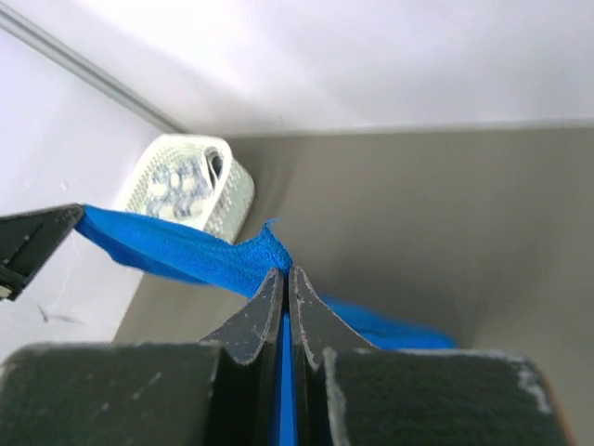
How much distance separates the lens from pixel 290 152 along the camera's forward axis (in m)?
0.61

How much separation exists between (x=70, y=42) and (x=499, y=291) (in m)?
0.75

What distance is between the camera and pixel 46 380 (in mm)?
32

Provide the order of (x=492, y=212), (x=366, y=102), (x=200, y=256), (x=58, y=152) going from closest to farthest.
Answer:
(x=200, y=256)
(x=492, y=212)
(x=366, y=102)
(x=58, y=152)

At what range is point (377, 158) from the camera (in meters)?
0.48

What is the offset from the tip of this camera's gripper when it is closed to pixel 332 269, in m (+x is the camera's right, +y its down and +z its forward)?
(0.048, 0.035, 0.307)

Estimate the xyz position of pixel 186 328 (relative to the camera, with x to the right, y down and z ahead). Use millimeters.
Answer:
(-184, 169, 601)

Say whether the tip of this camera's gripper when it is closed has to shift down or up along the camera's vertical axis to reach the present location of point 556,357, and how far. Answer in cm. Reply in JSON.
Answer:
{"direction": "down", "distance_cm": 8.3}

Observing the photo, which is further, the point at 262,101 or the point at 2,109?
the point at 2,109

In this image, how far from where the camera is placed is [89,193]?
2.438 feet

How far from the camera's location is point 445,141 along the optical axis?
1.398 feet

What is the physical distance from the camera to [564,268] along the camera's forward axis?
30.3 centimetres

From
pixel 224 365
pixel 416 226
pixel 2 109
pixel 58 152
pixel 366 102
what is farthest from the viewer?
pixel 58 152

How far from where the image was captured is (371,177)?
1.560 ft

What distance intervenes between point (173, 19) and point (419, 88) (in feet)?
1.01

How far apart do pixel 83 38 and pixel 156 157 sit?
0.25 meters

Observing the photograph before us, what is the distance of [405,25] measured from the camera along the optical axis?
0.32 meters

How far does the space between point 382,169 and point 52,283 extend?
26.64 inches

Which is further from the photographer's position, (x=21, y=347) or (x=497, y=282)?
(x=21, y=347)

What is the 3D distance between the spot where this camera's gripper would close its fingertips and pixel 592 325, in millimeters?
271

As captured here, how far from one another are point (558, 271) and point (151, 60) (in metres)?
0.60

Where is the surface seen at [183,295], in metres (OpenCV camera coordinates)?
(-0.202, 0.122, 0.644)

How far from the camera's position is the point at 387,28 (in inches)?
12.86

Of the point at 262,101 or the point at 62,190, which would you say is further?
the point at 62,190

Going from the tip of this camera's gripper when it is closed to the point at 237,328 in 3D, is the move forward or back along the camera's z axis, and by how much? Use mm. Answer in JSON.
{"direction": "back", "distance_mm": 64}

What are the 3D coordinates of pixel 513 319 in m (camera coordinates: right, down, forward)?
(0.187, 0.080, 0.311)

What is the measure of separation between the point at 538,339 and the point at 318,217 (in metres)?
0.29
